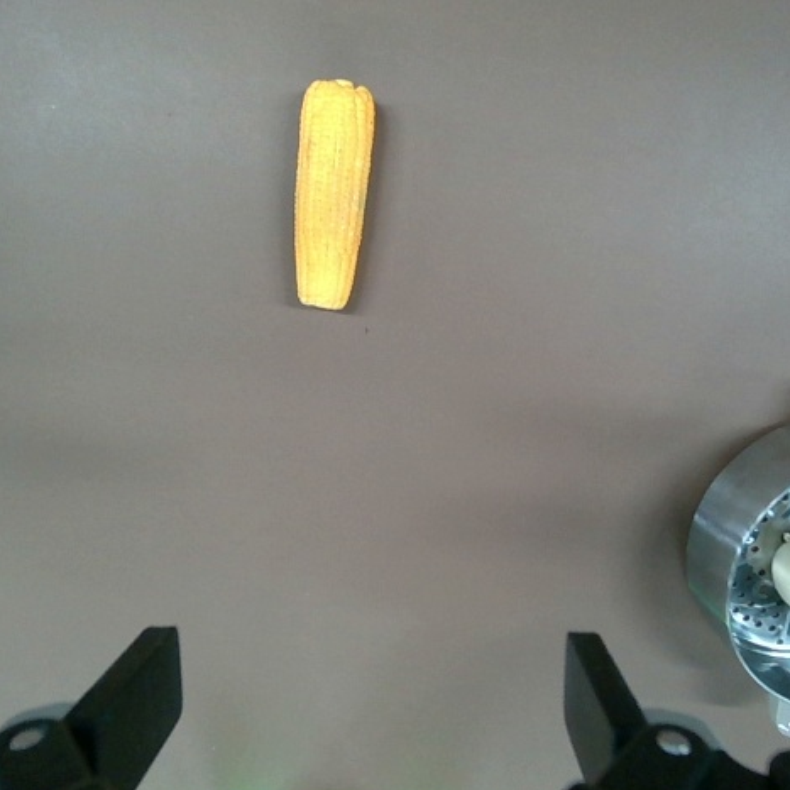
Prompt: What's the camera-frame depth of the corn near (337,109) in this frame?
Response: roughly 43.5 centimeters

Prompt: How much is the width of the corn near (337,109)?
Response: roughly 4.8 centimeters

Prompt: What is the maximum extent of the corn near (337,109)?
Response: roughly 15.4 centimeters

